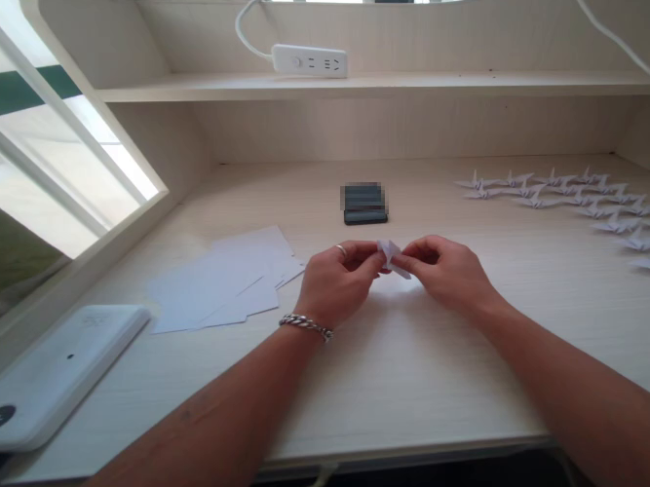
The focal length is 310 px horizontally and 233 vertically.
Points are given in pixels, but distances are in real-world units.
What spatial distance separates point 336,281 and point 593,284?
0.315 meters

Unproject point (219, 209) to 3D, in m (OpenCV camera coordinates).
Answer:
(-0.177, -0.081, 0.593)

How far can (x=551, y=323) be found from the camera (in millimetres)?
301

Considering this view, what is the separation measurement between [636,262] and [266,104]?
74.4 cm

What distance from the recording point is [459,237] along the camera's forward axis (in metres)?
0.432

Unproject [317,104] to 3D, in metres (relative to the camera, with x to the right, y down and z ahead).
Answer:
(-0.015, -0.389, 0.630)

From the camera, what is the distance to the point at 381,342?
344 millimetres

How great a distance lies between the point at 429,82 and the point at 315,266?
427 millimetres

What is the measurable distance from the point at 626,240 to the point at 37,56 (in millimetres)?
926

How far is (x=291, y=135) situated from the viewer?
685 millimetres

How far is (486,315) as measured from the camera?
256 mm

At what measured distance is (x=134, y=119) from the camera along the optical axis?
696 millimetres

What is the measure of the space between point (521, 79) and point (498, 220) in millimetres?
328

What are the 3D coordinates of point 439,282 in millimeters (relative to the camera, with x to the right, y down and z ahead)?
(113, 53, 293)

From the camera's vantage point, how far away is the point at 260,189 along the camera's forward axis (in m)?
0.634

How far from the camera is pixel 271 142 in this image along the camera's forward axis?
70.2 cm

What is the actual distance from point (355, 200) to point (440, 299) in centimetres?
31.5

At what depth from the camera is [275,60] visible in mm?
465
